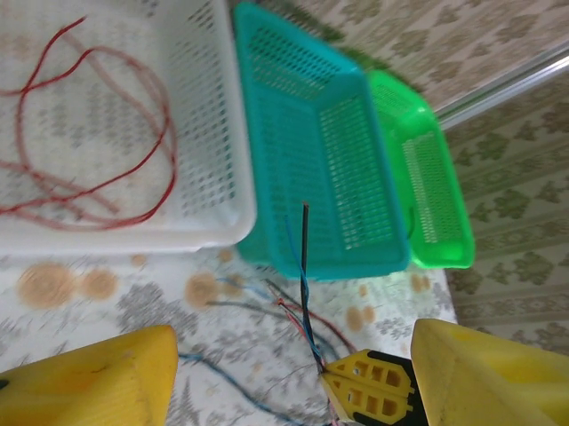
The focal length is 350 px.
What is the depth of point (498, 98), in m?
0.78
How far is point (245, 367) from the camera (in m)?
0.39
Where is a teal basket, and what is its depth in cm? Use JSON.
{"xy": [318, 155], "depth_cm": 59.6}
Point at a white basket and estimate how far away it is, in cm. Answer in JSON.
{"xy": [85, 137], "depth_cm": 34.9}
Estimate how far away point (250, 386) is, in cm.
39.0
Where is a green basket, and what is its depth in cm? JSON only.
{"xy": [441, 239], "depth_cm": 72.0}
